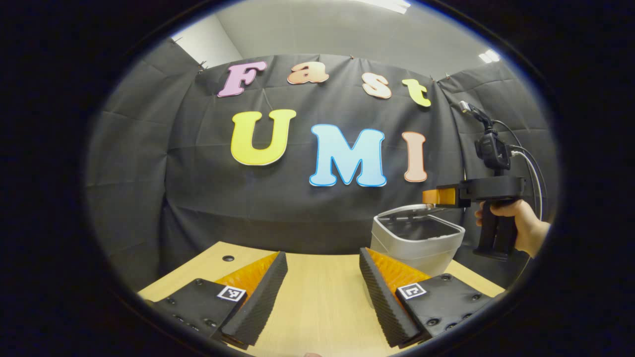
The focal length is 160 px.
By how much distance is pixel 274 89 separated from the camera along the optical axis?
29.57 inches

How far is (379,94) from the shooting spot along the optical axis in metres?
0.782

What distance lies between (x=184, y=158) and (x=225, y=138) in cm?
32.3

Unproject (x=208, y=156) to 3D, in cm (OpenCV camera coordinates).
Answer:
(-59.6, -16.5, 72.1)

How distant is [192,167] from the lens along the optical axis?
71.0 centimetres

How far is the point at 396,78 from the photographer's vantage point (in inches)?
31.18

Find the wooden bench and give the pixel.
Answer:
(322, 308)

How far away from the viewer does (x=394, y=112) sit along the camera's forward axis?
0.777 m

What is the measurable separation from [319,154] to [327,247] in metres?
0.535

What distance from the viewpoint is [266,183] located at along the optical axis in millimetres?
743

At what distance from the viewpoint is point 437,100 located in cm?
80.5

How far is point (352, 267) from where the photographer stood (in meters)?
0.616

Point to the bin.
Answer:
(417, 240)

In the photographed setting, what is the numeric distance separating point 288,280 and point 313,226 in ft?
1.086

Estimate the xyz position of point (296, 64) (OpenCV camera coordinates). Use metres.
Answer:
(-0.129, -0.882, 0.758)

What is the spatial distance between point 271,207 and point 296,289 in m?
0.448
